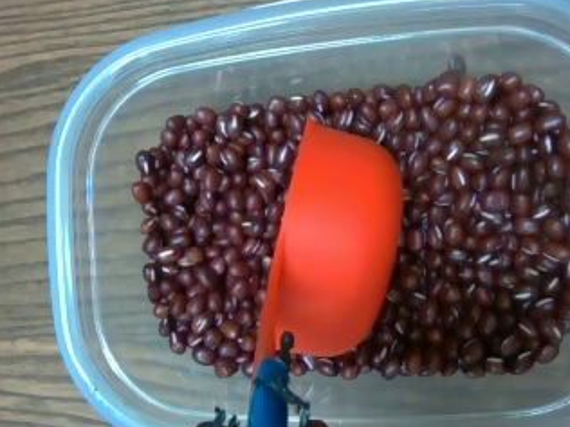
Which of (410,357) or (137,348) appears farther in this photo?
(137,348)

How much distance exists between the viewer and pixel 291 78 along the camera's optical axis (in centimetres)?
17.8

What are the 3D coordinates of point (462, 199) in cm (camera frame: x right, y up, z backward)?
(5.4, 0.4, -17.8)

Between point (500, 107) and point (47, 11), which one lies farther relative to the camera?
point (47, 11)

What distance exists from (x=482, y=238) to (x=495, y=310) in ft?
0.07

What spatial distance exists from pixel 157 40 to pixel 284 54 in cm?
3.4

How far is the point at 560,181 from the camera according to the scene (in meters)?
0.17

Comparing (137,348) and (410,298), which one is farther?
(137,348)

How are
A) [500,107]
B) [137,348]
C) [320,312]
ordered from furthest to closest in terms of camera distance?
[137,348], [500,107], [320,312]

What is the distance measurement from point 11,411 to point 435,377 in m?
0.18

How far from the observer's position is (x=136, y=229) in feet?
0.63

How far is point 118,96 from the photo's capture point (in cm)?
16.4

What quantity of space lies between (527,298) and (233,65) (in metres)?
0.11

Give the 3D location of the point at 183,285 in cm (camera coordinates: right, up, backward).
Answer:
(-3.4, -2.4, -19.4)

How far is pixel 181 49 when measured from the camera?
0.16m

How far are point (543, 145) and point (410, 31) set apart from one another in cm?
5.2

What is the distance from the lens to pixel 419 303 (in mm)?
181

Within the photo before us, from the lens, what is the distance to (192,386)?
0.22m

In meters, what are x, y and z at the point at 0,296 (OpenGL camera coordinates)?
(-0.122, -0.036, -0.248)

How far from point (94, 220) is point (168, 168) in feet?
0.12

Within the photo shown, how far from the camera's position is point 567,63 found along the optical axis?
0.490 ft

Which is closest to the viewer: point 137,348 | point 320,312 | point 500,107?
point 320,312

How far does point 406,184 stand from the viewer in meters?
0.18
